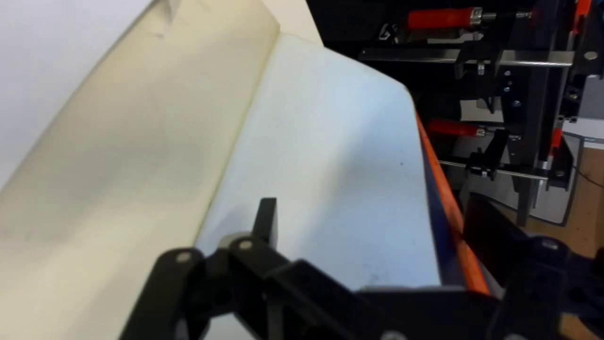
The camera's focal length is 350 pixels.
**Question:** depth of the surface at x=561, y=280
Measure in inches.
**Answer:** It's roughly 3.5 in from the lens.

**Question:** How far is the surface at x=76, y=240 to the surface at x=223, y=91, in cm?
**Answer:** My estimate is 8.8 cm.

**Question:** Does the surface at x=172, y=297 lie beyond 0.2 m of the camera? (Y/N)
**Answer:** N

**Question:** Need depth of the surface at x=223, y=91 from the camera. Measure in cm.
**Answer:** It's roughly 16.9 cm from the lens.

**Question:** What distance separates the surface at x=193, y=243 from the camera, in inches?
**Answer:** 6.7 in.

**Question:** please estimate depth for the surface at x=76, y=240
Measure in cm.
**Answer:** Estimated at 12.3 cm.

